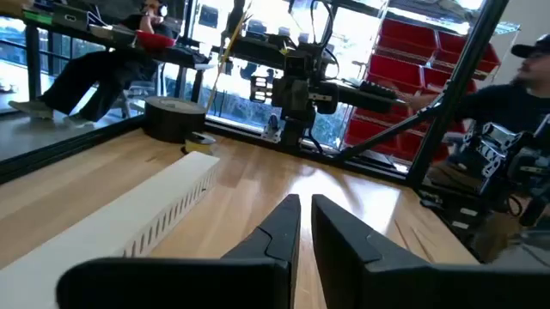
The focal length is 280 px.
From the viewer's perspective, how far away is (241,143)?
72.9 cm

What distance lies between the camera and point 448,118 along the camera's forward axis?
73.3 centimetres

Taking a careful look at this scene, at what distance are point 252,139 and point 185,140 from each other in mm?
190

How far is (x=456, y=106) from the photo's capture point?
722 mm

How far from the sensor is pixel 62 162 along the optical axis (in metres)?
0.408

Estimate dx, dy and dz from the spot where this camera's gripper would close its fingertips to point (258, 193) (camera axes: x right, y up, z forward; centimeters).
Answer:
(-4.4, -4.4, 38.2)

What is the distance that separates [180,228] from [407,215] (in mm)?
462

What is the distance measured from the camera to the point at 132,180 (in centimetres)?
41.3

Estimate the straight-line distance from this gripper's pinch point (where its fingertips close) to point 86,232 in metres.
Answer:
0.230

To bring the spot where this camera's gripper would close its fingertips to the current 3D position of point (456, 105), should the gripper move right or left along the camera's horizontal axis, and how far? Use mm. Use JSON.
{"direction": "right", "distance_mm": 459}

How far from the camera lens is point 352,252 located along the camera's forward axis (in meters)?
0.061

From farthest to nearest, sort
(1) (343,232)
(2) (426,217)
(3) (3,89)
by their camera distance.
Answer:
(3) (3,89) → (2) (426,217) → (1) (343,232)

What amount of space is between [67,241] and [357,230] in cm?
25.7

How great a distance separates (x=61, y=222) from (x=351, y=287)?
0.348 metres

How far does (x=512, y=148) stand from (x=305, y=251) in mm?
776

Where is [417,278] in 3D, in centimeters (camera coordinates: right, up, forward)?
(1.8, -1.6, 3.6)

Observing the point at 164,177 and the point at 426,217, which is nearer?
the point at 164,177

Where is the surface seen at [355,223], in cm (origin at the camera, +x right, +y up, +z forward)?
(2.1, -1.8, 7.6)

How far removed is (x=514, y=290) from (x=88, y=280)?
0.178ft

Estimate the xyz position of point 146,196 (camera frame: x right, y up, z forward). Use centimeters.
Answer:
(-15.3, -4.5, 32.4)

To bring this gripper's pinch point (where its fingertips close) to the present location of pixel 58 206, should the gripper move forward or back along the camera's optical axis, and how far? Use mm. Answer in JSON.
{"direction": "forward", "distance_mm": 210}

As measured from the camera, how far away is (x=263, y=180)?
547mm

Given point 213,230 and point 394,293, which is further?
point 213,230

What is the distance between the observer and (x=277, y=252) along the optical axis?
0.060 metres

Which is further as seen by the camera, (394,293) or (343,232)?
(343,232)

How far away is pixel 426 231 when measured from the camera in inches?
21.26

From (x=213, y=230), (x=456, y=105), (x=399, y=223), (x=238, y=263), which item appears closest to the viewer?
(x=238, y=263)
